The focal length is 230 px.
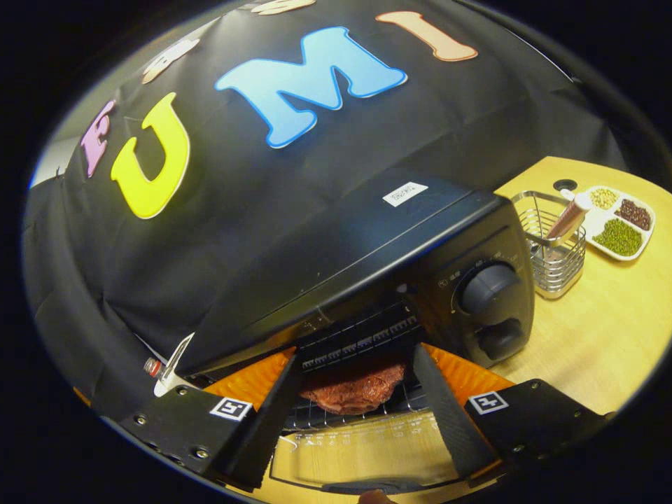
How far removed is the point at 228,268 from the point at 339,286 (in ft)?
1.571

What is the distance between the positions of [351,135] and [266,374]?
0.429 meters

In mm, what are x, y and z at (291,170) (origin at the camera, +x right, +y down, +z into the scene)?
(-88, -179, 405)

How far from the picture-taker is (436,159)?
1.249 feet

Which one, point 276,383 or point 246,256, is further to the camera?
point 246,256

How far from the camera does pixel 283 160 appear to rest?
0.397m

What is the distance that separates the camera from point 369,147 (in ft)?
1.250

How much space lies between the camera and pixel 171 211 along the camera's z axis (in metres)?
0.429

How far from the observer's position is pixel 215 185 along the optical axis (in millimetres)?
413

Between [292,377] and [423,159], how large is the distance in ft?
1.456

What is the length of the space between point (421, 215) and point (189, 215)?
511 mm

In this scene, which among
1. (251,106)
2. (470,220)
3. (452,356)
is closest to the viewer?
(470,220)

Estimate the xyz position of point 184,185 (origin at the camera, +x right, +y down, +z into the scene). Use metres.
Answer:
(-0.350, -0.172, 0.407)

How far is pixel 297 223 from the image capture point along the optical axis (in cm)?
44.8

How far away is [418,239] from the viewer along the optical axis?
94 millimetres

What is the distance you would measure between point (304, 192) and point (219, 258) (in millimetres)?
273

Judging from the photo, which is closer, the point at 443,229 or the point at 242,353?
the point at 443,229

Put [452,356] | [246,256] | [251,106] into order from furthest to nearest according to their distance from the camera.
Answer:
[246,256] > [251,106] > [452,356]

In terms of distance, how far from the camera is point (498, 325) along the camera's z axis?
110mm

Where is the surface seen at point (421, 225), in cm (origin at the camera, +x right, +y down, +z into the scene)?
(4.2, -1.5, 10.3)

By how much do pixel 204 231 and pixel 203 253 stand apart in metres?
0.065

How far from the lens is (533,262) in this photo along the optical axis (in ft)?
0.588

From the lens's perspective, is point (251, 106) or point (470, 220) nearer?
point (470, 220)
